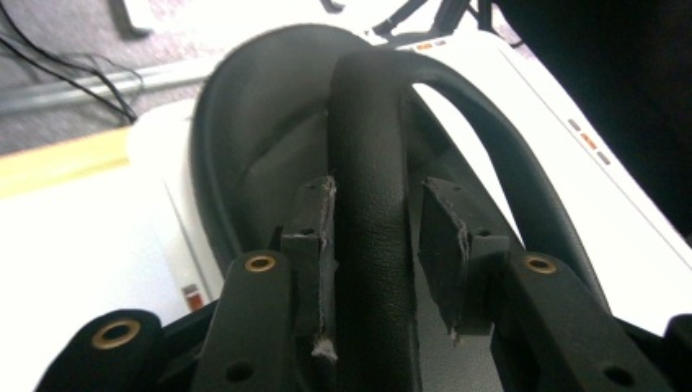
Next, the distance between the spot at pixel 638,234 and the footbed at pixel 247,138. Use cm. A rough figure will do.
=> 49 centimetres
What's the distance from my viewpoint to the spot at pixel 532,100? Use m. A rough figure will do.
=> 0.49 metres
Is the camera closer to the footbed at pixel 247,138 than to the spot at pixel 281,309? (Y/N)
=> N
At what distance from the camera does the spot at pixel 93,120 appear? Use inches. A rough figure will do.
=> 39 inches
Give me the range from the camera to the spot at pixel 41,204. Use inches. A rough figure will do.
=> 12 inches
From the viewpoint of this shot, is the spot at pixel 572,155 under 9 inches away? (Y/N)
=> N
